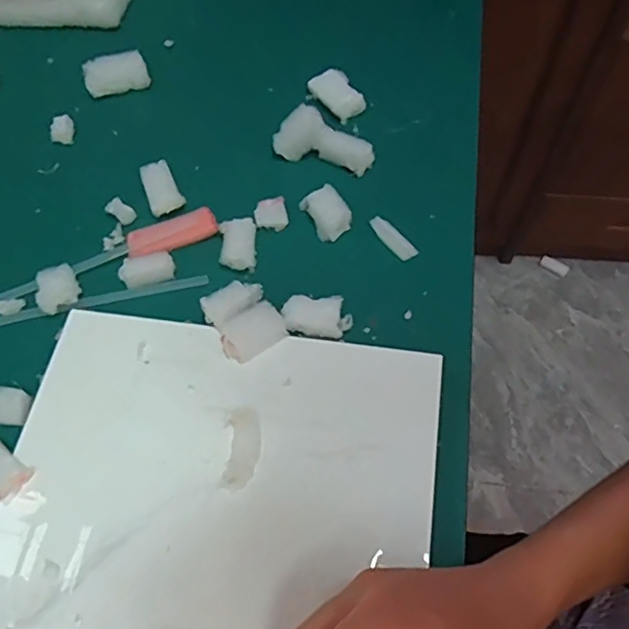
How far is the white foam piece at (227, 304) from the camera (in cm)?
45.1
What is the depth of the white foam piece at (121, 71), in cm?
58.9
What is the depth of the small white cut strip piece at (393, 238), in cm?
49.0
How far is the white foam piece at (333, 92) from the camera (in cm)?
56.4
